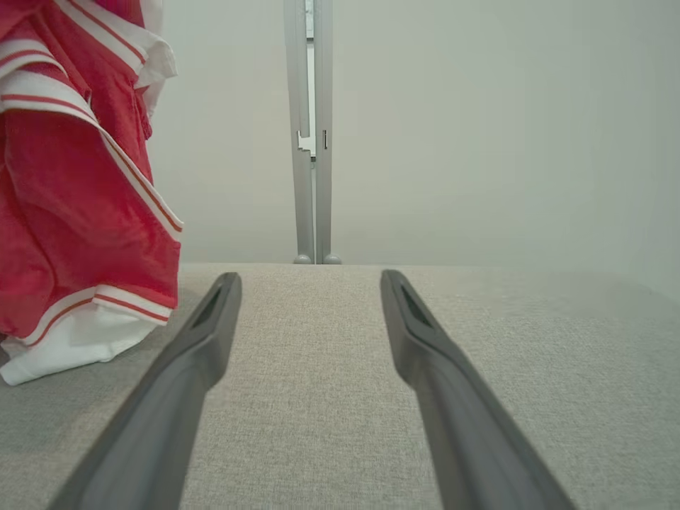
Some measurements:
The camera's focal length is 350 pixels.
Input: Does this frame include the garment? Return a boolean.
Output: true
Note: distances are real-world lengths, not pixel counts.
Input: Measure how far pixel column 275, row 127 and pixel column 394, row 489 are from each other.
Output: approximately 23.9 inches
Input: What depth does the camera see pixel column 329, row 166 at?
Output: approximately 27.2 inches
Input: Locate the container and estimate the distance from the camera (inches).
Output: no container in view
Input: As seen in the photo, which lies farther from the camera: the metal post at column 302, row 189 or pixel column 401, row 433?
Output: the metal post at column 302, row 189
